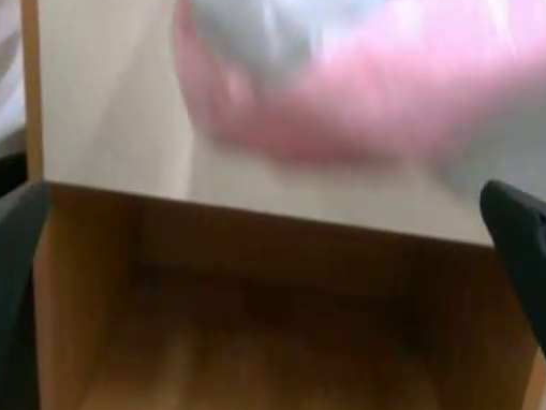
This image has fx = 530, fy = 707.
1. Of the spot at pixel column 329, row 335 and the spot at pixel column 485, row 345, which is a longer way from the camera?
The spot at pixel column 329, row 335 is the farther one.
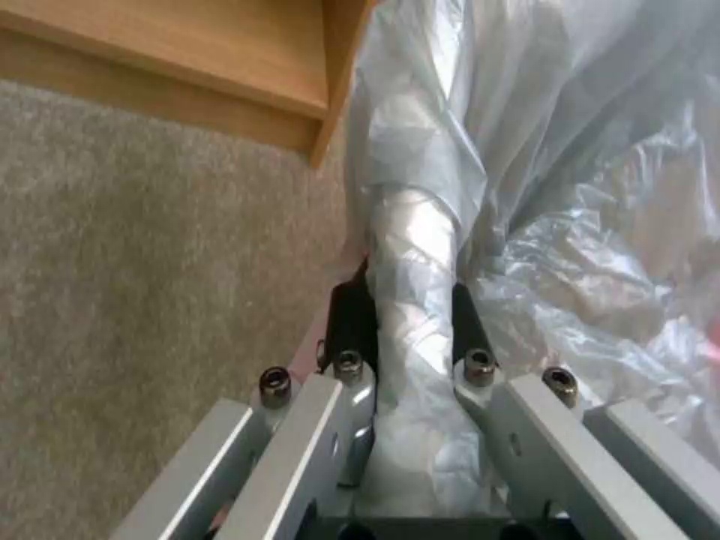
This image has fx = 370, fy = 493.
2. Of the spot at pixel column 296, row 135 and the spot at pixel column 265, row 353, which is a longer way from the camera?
The spot at pixel column 296, row 135 is the farther one.
